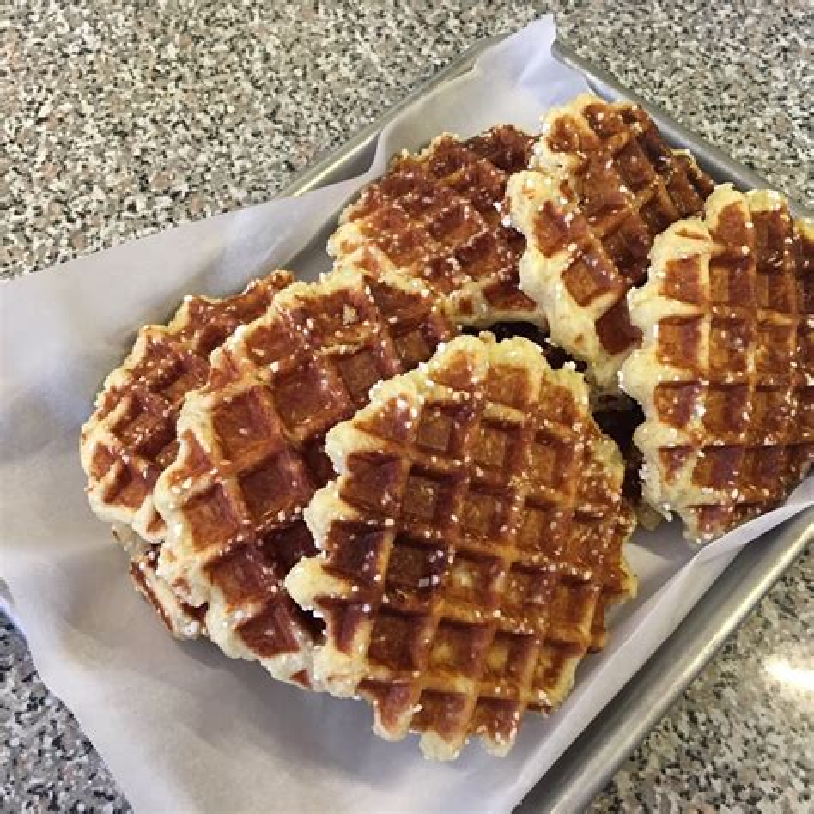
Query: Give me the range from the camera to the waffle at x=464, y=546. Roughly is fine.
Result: 47 centimeters
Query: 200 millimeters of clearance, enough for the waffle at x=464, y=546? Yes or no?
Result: yes
